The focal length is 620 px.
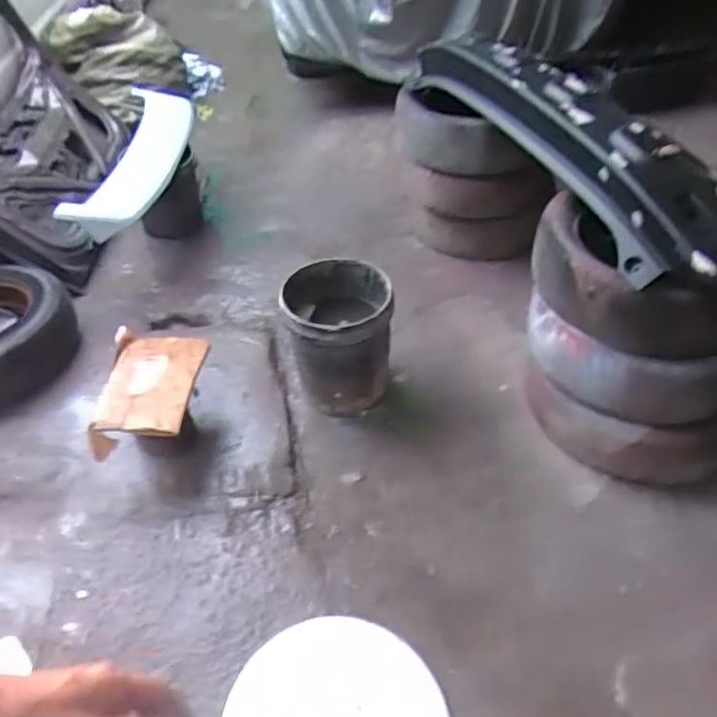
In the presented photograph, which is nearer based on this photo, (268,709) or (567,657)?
(268,709)

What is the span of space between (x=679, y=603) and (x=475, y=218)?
1.27 meters

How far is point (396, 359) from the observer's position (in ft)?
6.17

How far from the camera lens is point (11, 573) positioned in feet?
4.62

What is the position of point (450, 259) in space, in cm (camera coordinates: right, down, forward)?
(33.0, -35.6, 222.5)

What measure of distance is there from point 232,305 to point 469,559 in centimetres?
119.1

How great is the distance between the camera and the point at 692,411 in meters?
1.45

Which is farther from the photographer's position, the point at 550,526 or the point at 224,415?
the point at 224,415

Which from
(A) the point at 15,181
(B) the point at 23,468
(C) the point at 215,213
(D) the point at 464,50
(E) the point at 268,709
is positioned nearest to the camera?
(E) the point at 268,709

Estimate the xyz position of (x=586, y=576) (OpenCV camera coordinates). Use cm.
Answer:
(50.9, 48.5, 142.1)

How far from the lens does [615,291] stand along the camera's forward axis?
1.34m

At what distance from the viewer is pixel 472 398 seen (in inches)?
71.27

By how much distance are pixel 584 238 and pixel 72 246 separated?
1.63 m

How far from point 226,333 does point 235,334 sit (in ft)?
0.10

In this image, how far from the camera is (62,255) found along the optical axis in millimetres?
2093

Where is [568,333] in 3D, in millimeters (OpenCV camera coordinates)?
(495, -60, 1481)

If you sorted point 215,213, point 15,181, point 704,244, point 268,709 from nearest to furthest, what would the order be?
point 268,709, point 704,244, point 15,181, point 215,213

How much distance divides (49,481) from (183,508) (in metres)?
0.36

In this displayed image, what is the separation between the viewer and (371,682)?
223 millimetres

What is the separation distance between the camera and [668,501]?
1.53 meters

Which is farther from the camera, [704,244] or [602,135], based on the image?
[602,135]

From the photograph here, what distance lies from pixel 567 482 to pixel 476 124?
103.8 centimetres

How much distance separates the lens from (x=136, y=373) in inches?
61.79
